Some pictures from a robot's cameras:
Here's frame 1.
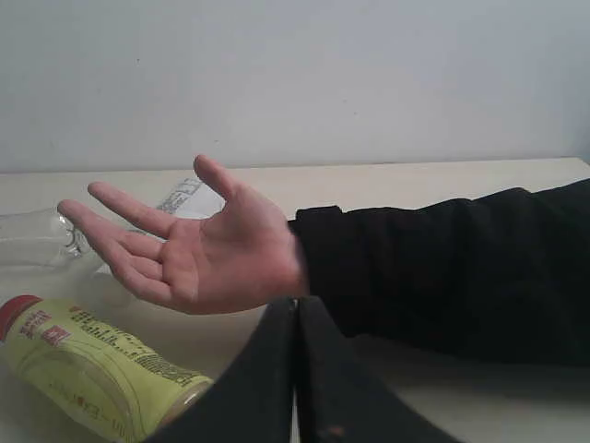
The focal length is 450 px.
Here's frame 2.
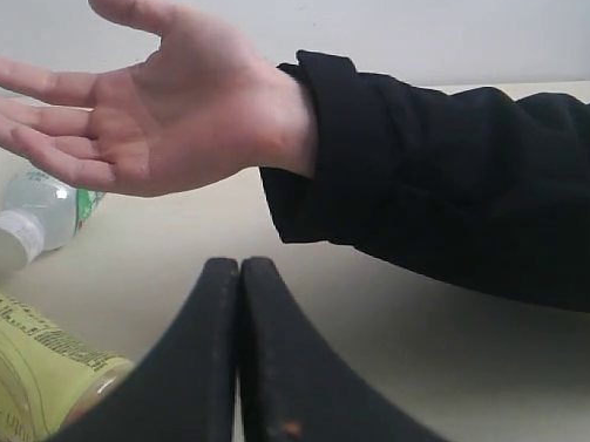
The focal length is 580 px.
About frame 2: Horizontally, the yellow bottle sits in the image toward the left.
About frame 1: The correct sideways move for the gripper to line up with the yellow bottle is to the left.
